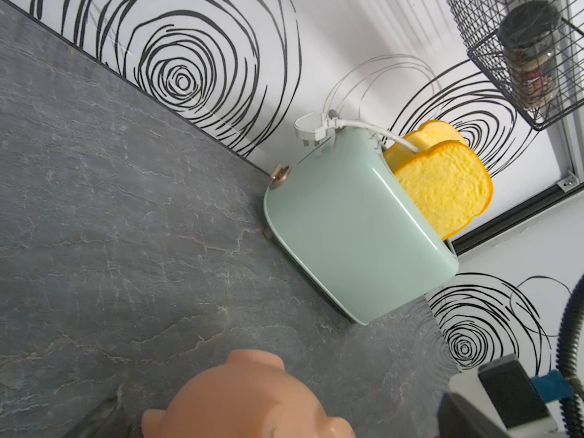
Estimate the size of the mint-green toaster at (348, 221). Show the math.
True size ≈ 21.7 cm
Edges: (304, 158), (405, 303)
Size in pixels = √((405 − 304)² + (303 − 158)²) = 177 px
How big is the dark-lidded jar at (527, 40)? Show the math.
True size ≈ 10.1 cm
Edges: (526, 108), (529, 1)
Size in pixels = √((529 − 526)² + (108 − 1)²) = 107 px
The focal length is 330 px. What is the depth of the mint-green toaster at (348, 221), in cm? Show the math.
Distance = focal length × true size ÷ size in pixels = 330 × 21.7 ÷ 177 = 40.5 cm
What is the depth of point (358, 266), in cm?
40.9
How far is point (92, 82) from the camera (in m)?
0.337
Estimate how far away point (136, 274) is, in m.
0.263
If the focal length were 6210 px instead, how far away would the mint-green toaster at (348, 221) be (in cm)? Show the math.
Distance = focal length × true size ÷ size in pixels = 6210 × 21.7 ÷ 177 = 761.3 cm
